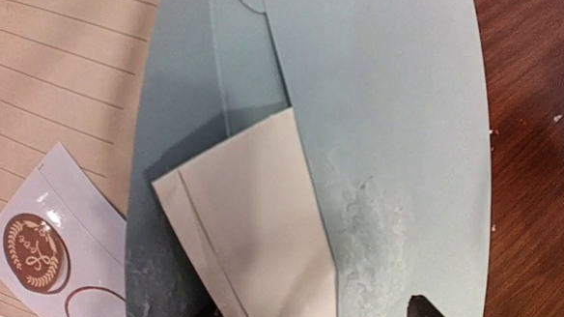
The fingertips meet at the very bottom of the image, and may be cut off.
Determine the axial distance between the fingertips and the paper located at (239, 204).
about 1.0 cm
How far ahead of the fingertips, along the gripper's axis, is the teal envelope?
about 5.3 cm
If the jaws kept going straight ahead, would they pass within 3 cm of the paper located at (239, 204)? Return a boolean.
false
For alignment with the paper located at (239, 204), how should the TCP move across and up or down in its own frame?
2.3 cm left and 3.5 cm up
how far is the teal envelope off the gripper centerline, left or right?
1.8 cm right
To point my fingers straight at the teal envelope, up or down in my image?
up
